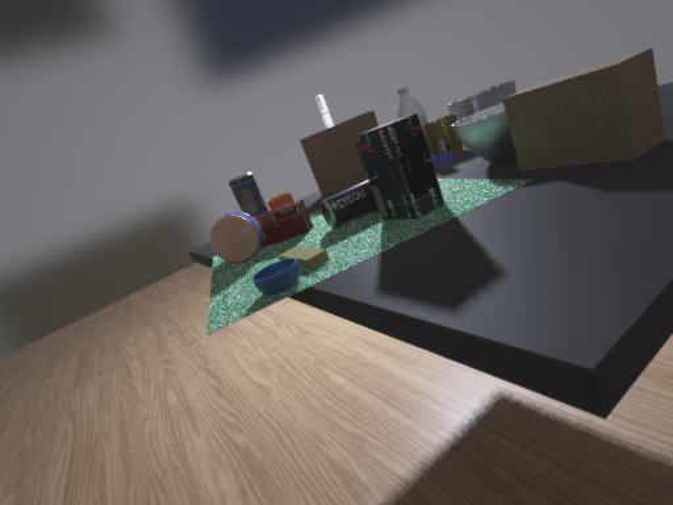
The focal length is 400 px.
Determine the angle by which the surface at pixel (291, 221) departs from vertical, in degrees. 0
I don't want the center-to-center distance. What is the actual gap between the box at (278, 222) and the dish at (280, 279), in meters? 0.216
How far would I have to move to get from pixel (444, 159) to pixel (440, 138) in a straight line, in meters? 0.091
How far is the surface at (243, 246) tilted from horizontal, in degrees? 90
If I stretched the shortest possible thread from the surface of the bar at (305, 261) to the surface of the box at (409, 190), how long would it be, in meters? 0.125
